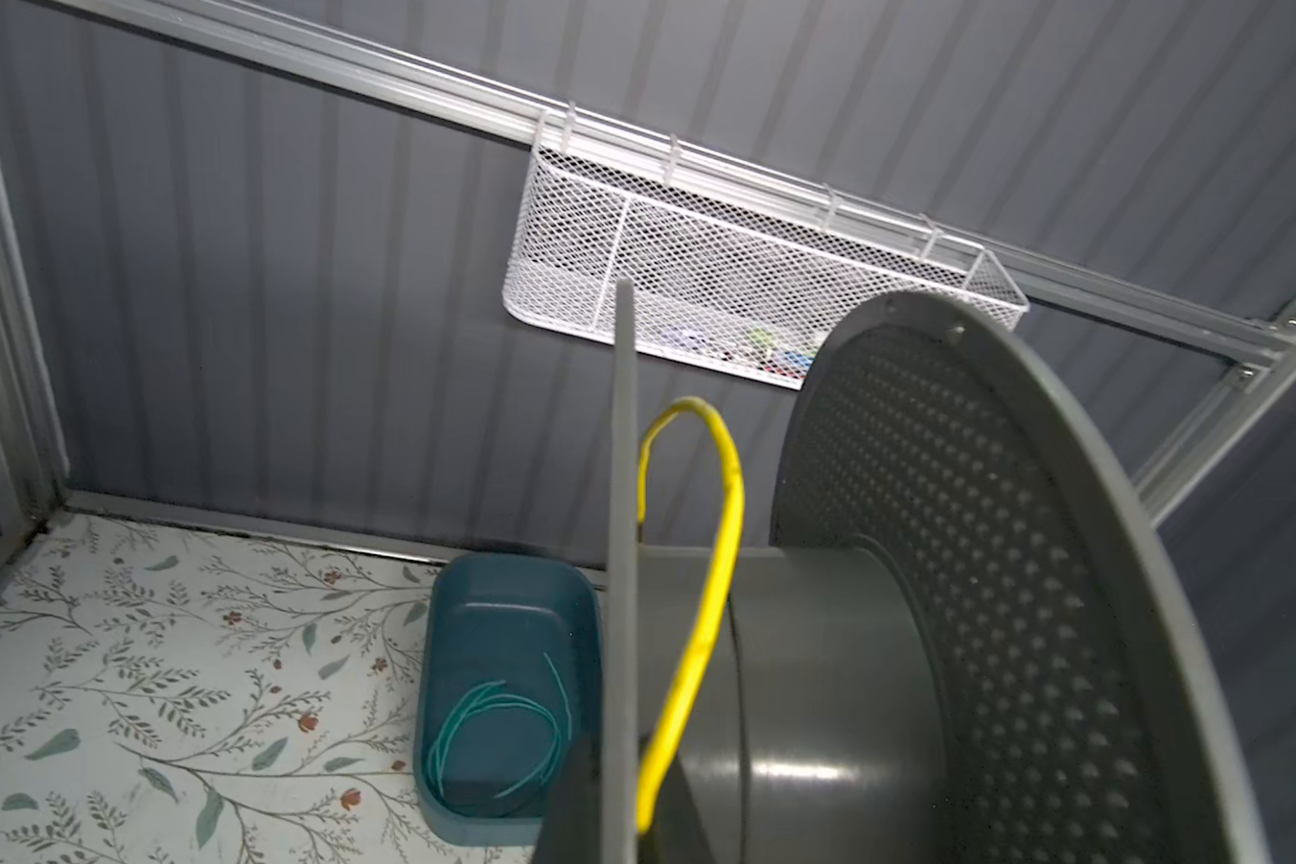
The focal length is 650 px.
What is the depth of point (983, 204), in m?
0.574
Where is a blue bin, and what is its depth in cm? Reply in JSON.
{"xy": [511, 615], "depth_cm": 68.6}
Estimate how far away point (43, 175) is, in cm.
51.8
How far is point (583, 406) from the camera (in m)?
0.672
